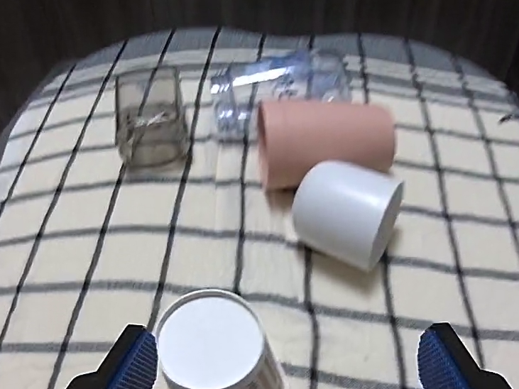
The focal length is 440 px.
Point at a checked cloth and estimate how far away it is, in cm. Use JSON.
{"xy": [352, 367], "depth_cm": 27.2}
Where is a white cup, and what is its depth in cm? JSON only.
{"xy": [348, 215], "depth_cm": 28.0}
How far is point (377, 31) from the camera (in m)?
1.058
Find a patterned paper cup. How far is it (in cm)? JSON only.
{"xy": [223, 378], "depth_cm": 17.9}
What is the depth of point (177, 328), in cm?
19.4
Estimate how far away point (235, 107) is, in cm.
36.9
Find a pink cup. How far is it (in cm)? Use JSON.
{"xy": [326, 144], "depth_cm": 32.3}
